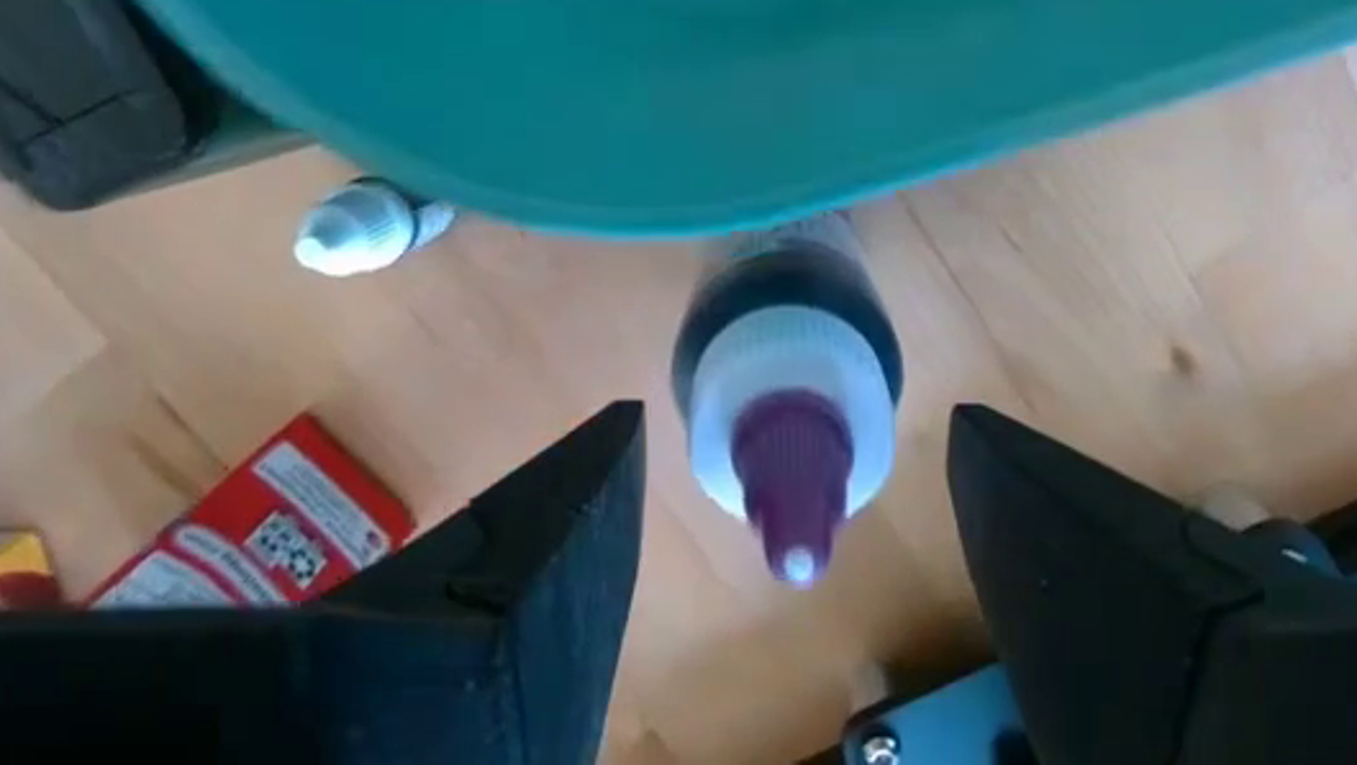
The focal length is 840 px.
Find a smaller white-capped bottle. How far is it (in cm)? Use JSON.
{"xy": [370, 227], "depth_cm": 16.3}
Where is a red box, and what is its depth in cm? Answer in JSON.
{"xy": [257, 522], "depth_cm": 17.7}
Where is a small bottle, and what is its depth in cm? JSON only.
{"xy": [786, 412], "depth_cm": 9.7}
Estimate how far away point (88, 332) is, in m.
0.209
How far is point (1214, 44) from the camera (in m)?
0.068
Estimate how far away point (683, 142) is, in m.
0.088
